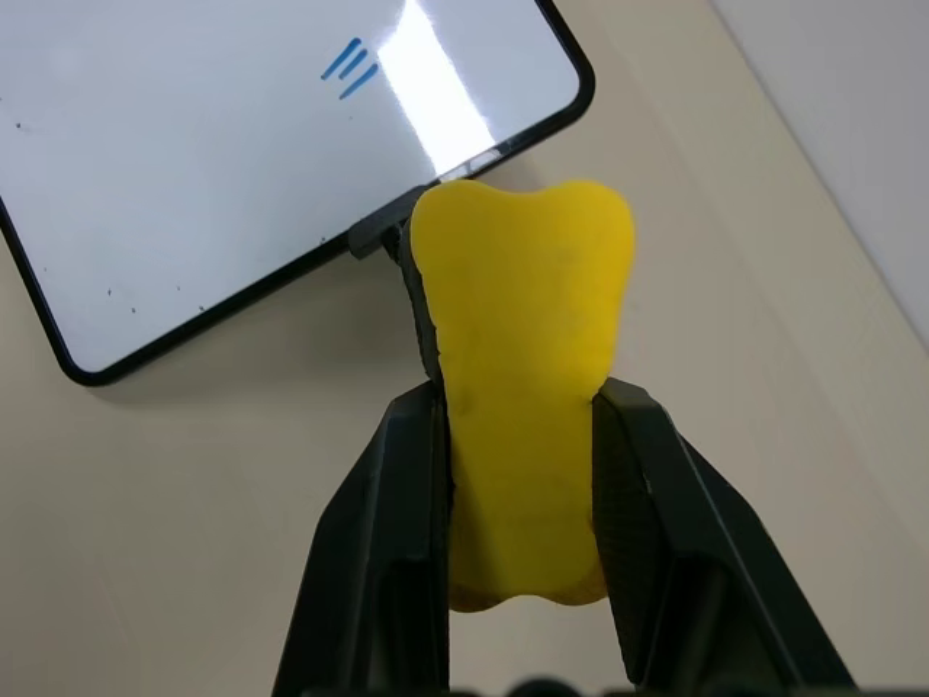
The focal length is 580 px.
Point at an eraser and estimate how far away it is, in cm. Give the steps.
Position in the image: (526, 394)
Opposite edges: (521, 193), (521, 594)
Apparent size = 594 − 193 = 401 px
True size ≈ 6.3 cm
Depth = focal length × true size ÷ apparent size = 580 × 6.3 ÷ 401 = 9.1 cm
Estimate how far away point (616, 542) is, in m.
0.078
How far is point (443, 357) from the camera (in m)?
0.086
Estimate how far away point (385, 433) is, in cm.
7.8
